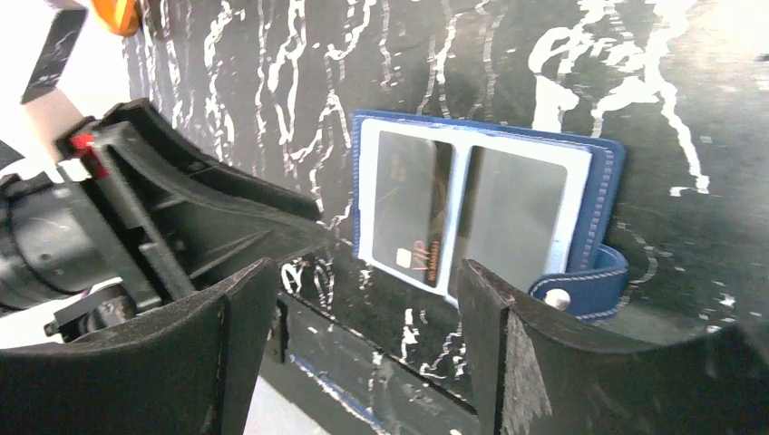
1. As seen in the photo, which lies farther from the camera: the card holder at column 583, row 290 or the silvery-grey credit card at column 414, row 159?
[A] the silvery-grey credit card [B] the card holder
A
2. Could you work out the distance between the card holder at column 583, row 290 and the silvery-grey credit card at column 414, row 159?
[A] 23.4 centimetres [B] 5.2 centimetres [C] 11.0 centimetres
C
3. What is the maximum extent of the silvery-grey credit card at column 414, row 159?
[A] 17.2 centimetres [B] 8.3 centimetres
B
